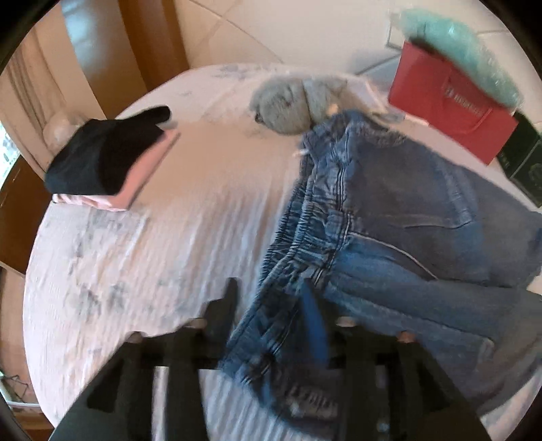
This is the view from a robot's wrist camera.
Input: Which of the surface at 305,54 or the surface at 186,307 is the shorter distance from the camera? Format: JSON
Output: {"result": "surface at 186,307"}
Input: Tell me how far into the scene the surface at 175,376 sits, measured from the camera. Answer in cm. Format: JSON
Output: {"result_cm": 5.1}
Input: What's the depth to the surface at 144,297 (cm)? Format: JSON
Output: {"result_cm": 16.7}
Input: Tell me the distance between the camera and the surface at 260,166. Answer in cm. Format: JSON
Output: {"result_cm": 23.3}
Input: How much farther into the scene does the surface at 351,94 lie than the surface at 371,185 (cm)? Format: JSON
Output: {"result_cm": 3.7}
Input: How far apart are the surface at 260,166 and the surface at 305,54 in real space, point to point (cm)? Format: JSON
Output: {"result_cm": 51.3}
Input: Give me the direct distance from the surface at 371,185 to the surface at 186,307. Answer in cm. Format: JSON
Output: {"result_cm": 20.3}
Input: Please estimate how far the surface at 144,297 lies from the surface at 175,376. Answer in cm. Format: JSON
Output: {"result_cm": 14.7}
